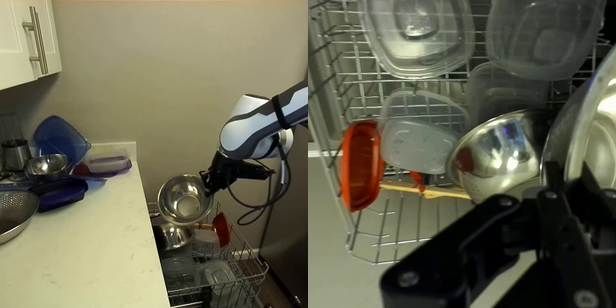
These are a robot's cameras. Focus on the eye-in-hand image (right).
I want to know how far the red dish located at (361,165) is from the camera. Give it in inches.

It's about 23.7 inches away.

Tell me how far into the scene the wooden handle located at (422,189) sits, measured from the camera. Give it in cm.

About 67.6 centimeters.

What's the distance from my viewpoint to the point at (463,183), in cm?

62.9 centimeters, roughly.

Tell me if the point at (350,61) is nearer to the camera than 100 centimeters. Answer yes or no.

yes

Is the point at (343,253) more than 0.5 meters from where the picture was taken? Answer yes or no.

yes

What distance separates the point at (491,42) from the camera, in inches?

The depth is 19.4 inches.

